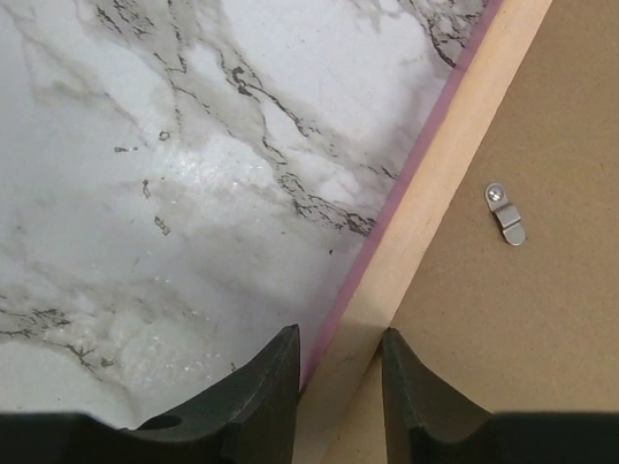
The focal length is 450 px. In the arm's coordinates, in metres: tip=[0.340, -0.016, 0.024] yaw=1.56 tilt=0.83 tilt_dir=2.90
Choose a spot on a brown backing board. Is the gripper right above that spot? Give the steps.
Brown backing board: at (602, 314)
Where the gripper would land: (341, 337)
Error right in the picture ≈ 0.102 m
Error up in the picture ≈ 0.004 m
Picture right, in the arm's axes = (cos(yaw), sin(yaw)) = (cos(1.56), sin(1.56)) = (0.011, 1.000)
Picture up, in the arm's axes = (-sin(yaw), cos(yaw)) = (-1.000, 0.011)
Move = error right * picture right + error up * picture up = 0.102 * (0.011, 1.000) + 0.004 * (-1.000, 0.011) = (-0.003, 0.102) m
Goal = tip + move = (0.340, -0.016) + (-0.003, 0.102) = (0.337, 0.086) m
Distance to move = sqrt((-0.003)^2 + 0.102^2) = 0.102 m
Lined up (within 0.02 m)? 0.102 >= 0.02, so no
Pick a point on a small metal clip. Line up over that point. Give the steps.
Small metal clip: at (504, 211)
Where the gripper would land: (341, 337)
Error right in the picture ≈ 0.059 m
Error up in the picture ≈ 0.043 m
Picture right, in the arm's axes = (cos(yaw), sin(yaw)) = (cos(1.56), sin(1.56)) = (0.011, 1.000)
Picture up, in the arm's axes = (-sin(yaw), cos(yaw)) = (-1.000, 0.011)
Move = error right * picture right + error up * picture up = 0.059 * (0.011, 1.000) + 0.043 * (-1.000, 0.011) = (-0.042, 0.059) m
Goal = tip + move = (0.340, -0.016) + (-0.042, 0.059) = (0.298, 0.043) m
Distance to move = sqrt((-0.042)^2 + 0.059^2) = 0.072 m
Lined up already (within 0.02 m)? 0.072 >= 0.02, so no
